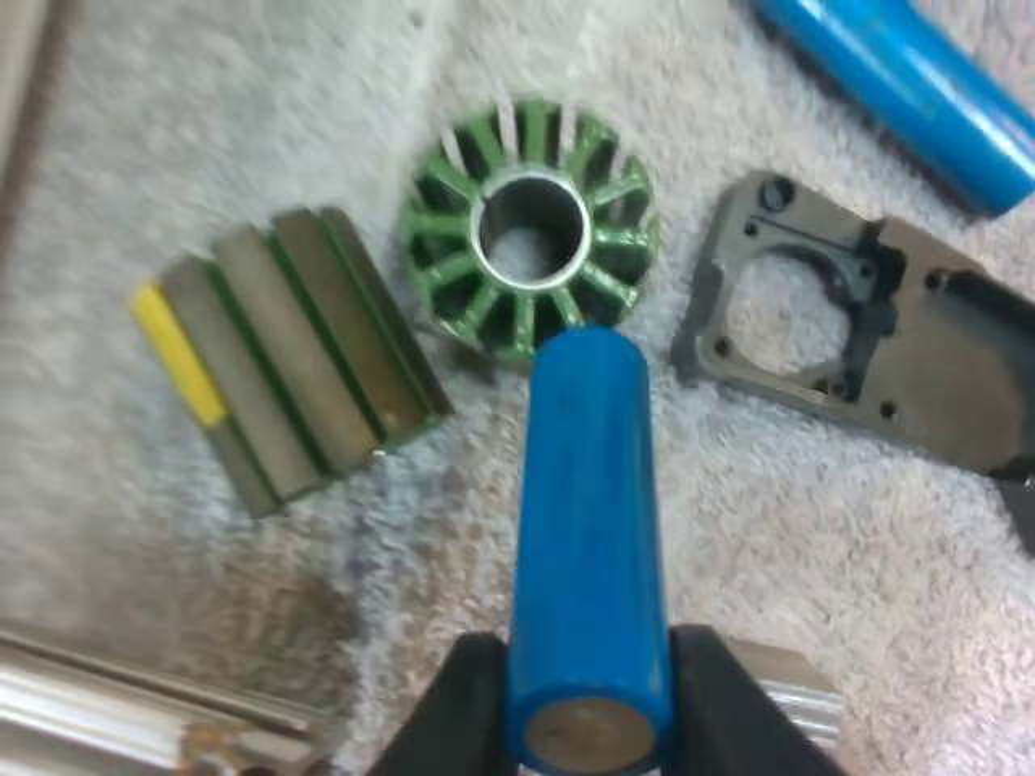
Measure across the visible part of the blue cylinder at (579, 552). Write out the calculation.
Real size ≈ 1.3 cm
Opposite edges: (518, 552), (659, 552)
Apparent size = 659 − 518 = 141 px
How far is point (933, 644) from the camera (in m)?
0.180
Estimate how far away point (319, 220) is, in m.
0.152
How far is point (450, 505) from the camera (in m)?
0.178
